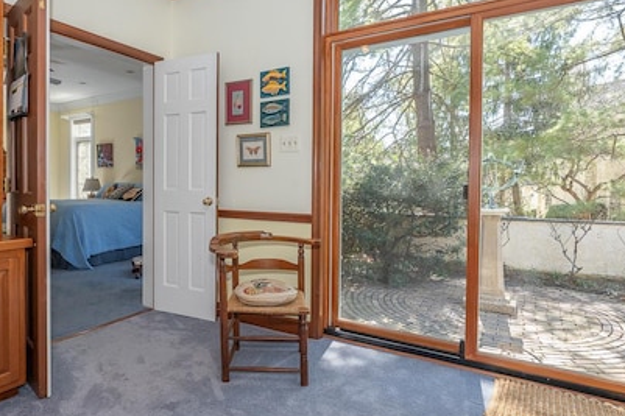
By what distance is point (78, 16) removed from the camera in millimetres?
2566

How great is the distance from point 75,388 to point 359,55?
2.63 metres

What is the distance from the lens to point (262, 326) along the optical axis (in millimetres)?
3033

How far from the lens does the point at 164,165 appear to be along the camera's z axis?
3.18 metres

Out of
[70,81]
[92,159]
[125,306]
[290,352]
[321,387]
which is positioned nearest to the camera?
[321,387]

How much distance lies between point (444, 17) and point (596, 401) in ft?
7.01

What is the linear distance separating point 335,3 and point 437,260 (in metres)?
1.82

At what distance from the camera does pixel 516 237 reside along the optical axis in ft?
8.27

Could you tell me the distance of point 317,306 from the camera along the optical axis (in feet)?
9.42

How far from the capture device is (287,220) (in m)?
2.95

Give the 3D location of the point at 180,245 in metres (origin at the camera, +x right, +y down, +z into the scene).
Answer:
(-1.07, 0.30, 3.15)

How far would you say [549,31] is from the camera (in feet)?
7.76

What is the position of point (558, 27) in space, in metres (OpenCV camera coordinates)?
(1.25, -0.95, 2.35)

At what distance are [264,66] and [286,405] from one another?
7.34 feet

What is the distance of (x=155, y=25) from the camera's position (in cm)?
320

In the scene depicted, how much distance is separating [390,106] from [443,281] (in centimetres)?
115

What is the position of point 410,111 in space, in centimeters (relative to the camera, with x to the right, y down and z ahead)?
(60, -62, 273)

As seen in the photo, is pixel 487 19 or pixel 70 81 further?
pixel 70 81

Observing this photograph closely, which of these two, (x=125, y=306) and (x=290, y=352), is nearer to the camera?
(x=290, y=352)

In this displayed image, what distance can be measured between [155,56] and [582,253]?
3.14 meters

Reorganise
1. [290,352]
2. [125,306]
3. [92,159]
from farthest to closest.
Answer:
[92,159]
[125,306]
[290,352]

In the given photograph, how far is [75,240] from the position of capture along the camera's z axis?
14.3 feet

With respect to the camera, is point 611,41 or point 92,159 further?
point 92,159
